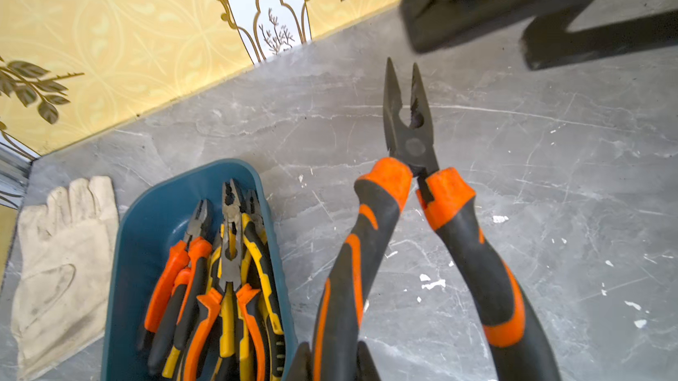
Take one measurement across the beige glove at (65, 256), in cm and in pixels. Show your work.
True span ≈ 24.6 cm
Edges: (58, 363), (70, 183)
Span in pixels = √((70 − 58)² + (363 − 183)²) = 180 px
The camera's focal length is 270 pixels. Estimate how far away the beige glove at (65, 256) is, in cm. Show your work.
Depth = focal length × true span / span in pixels = 270 × 24.6 / 180 = 36.9 cm
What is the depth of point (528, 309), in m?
0.081
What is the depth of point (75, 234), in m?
0.380
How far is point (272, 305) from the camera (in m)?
0.246
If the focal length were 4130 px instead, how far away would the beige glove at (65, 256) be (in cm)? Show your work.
Depth = focal length × true span / span in pixels = 4130 × 24.6 / 180 = 564.4 cm
